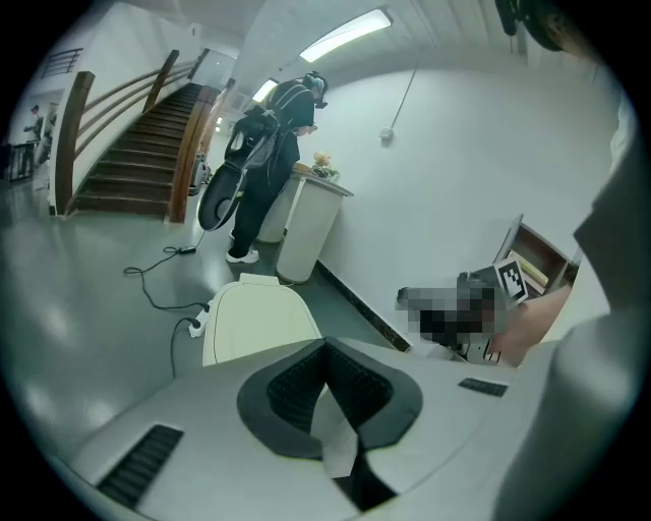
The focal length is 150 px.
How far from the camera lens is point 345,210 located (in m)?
1.366

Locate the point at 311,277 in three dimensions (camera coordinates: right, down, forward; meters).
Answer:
(-0.137, 0.163, 1.416)

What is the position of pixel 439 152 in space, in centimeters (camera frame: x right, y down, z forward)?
(77.0, -73.2, 77.0)

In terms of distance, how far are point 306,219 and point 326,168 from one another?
73.6cm

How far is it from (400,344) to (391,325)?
0.156 meters

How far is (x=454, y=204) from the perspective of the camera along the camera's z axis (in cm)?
74.8

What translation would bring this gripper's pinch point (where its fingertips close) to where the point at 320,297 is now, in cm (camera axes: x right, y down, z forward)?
(-5.2, 24.9, 109.2)

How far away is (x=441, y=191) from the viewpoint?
79.6 cm

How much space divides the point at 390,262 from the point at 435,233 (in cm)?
36.7

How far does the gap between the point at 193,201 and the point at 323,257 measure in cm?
223.8

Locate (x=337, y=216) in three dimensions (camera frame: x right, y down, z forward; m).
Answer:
(0.104, -0.420, 1.437)

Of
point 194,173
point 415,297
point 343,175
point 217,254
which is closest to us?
point 415,297

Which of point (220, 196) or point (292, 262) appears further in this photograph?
point (292, 262)

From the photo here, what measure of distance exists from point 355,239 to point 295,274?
0.576m

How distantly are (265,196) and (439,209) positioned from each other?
114.5 centimetres

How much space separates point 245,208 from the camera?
3.238ft

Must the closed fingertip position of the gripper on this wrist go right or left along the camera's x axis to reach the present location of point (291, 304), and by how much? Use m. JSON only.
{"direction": "left", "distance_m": 0.095}

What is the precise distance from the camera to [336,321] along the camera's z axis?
103.2 cm

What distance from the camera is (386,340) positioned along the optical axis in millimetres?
1022

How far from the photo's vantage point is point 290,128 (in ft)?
2.480

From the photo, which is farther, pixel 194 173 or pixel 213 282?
pixel 194 173

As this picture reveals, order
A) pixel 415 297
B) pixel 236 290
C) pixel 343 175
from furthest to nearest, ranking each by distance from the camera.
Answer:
pixel 343 175 → pixel 236 290 → pixel 415 297

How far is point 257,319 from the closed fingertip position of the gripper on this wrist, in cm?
24.2

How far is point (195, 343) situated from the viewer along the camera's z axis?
49.3 cm

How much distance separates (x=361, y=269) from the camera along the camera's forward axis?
1.239 metres

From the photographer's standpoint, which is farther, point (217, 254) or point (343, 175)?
point (343, 175)

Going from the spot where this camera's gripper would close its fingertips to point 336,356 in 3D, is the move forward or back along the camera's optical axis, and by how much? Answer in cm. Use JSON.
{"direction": "back", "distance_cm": 2.4}
